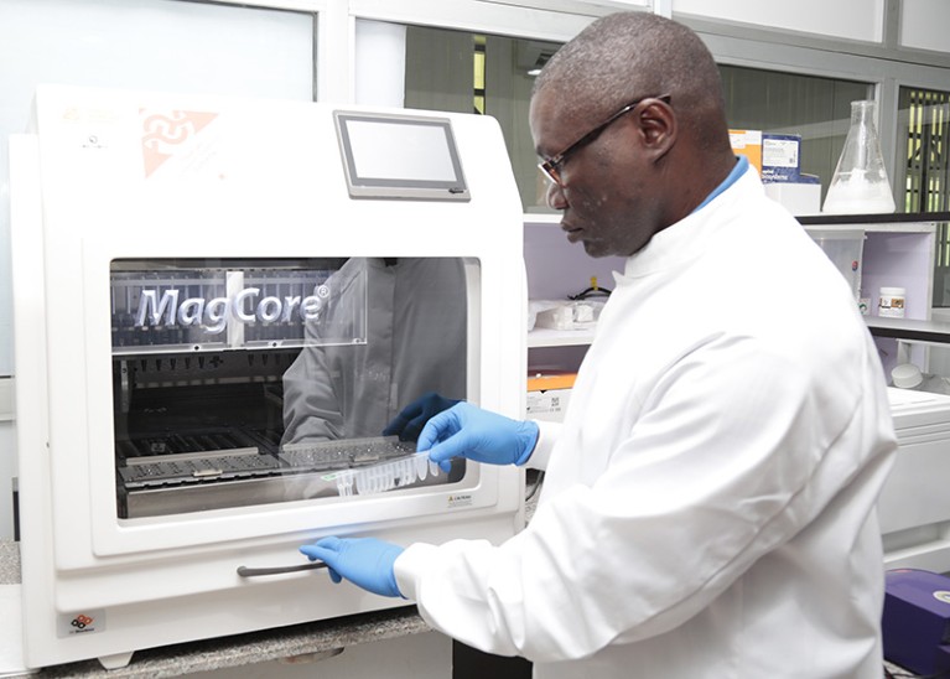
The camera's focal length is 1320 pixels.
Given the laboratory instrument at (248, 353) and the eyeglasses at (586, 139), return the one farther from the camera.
laboratory instrument

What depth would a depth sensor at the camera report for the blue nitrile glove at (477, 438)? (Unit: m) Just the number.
1.56

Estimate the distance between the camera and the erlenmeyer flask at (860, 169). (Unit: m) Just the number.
2.21

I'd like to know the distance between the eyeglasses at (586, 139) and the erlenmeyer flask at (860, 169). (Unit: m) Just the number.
1.07

